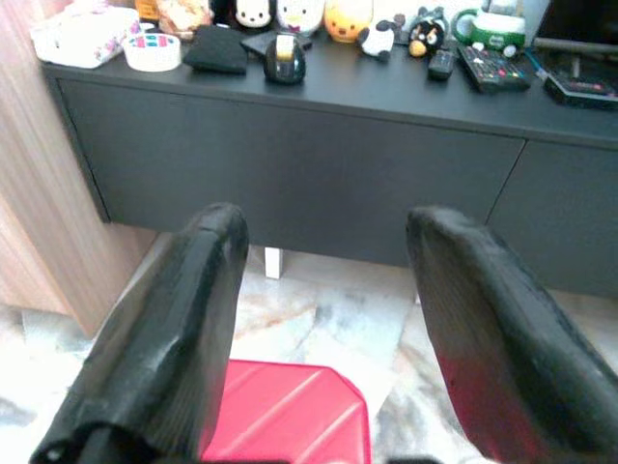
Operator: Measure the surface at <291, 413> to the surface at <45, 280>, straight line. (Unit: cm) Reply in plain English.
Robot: 61 centimeters
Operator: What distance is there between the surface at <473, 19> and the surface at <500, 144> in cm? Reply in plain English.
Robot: ~37 centimeters
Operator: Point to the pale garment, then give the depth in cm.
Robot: I don't see any pale garment in this image.
